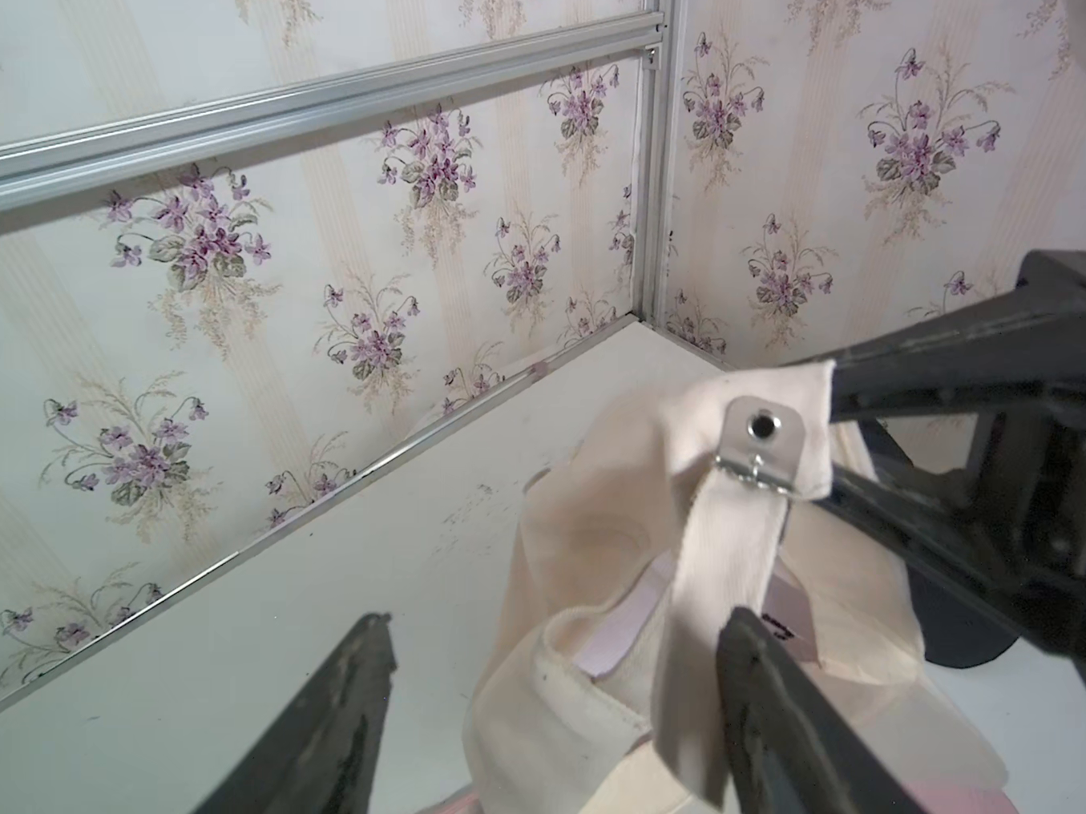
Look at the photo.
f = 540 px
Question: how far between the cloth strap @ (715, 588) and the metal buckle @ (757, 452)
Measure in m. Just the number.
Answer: 0.029

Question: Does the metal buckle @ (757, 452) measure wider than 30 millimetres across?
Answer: no

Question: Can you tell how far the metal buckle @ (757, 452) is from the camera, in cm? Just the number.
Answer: 11.9

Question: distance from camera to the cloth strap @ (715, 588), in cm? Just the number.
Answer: 10.7

